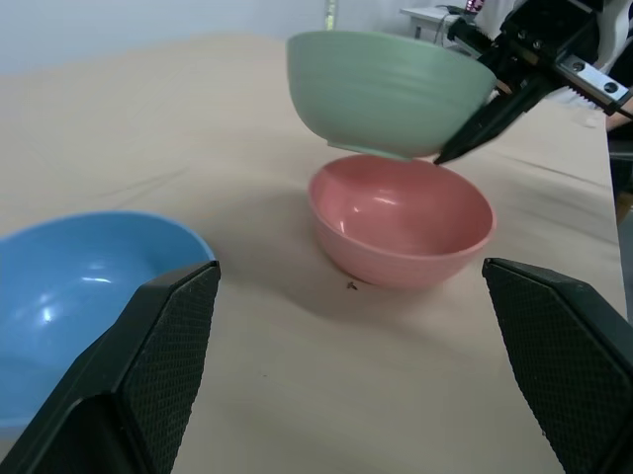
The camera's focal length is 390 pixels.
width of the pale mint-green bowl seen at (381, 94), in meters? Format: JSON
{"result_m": 0.065}
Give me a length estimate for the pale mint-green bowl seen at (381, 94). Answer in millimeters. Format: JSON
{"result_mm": 109}
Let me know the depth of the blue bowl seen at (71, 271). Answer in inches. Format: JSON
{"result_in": 9.6}
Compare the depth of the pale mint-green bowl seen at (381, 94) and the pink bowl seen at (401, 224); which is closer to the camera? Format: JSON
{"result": "pale mint-green bowl"}
